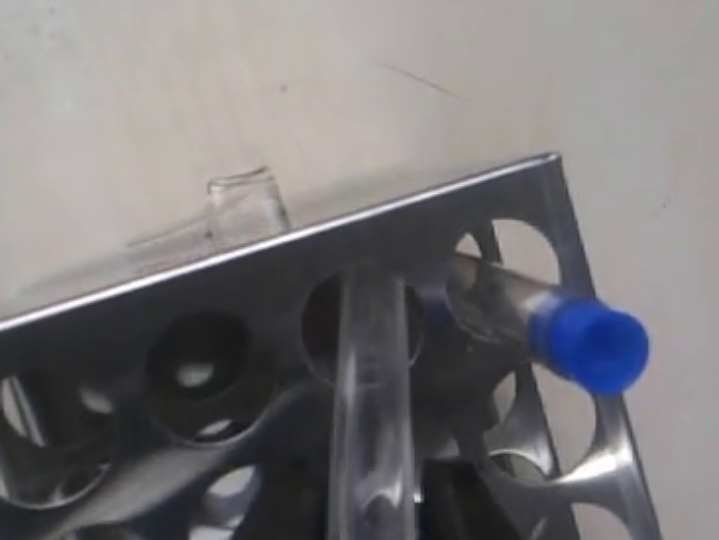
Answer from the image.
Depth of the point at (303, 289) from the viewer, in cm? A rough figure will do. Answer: Maybe 16 centimetres.
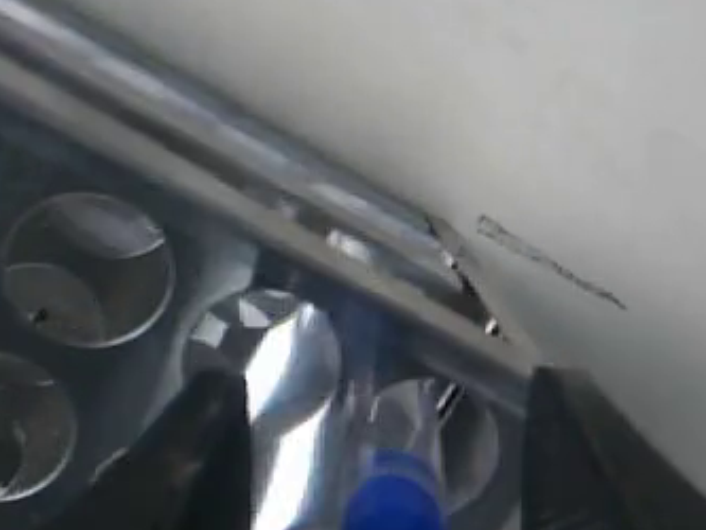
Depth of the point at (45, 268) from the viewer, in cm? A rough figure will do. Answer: Maybe 14 centimetres.
